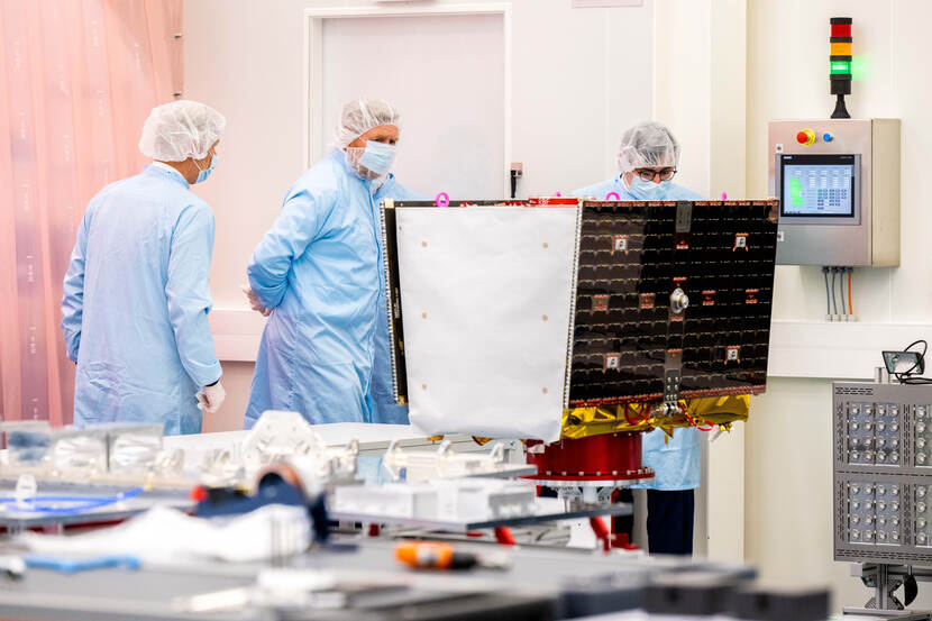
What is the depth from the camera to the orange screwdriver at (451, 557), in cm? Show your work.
Opposite edges: (393, 555), (508, 559)
True size parallel to the image plane: about 15.2 cm
Size in pixels = sqrt((508 - 393)^2 + (559 - 555)^2) = 115 px
Focal length: about 2580 px
Depth = focal length * true size / size in pixels = 2580 * 15.2 / 115 = 341.0 cm
